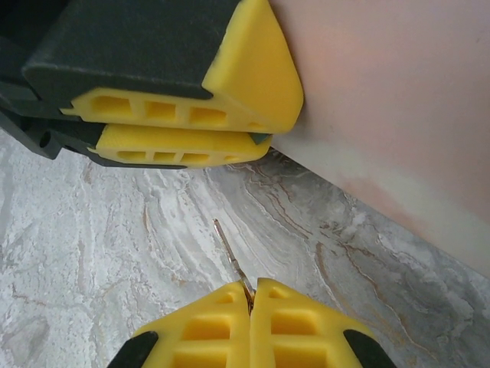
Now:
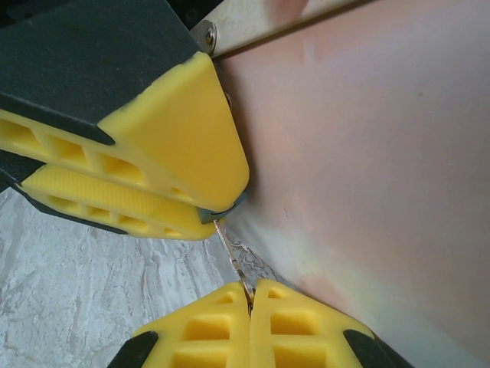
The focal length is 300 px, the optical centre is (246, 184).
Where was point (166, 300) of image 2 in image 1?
[172, 232]
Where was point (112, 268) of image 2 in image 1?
[111, 209]
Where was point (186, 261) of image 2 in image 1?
[188, 191]
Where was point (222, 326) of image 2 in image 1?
moved
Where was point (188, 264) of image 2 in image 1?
[191, 194]
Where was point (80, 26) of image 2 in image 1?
out of view
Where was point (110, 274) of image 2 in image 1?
[110, 215]
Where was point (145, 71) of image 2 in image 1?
moved
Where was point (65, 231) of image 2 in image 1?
[57, 182]
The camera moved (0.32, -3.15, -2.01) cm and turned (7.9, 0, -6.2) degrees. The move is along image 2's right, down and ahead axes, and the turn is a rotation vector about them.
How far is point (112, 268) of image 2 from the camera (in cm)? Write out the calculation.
Match in image 1: (111, 209)
Lens distortion: small
Without the rotation = (111, 209) rotated by (-7.9, 0, 6.2) degrees = (104, 236)
Shift in y = 236 - 268 = -32 px
Pixels from centre = 236 - 184 = 52 px
Depth = (focal length * move down - pixels from centre * move ahead) / shift = (300 * (-3.15) - 52 * (-2.01)) / (-32) = (-945 - (-104.52)) / (-32) = -840.48 / (-32) = 26.3 cm
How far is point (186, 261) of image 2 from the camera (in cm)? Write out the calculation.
Match in image 1: (188, 191)
Lens distortion: small
Without the rotation = (188, 191) rotated by (-7.9, 0, 6.2) degrees = (185, 226)
Shift in y = 226 - 261 = -35 px
Pixels from centre = 226 - 184 = 42 px
Depth = (focal length * move down - pixels from centre * move ahead) / shift = (300 * (-3.15) - 42 * (-2.01)) / (-35) = (-945 - (-84.42)) / (-35) = -860.58 / (-35) = 24.6 cm
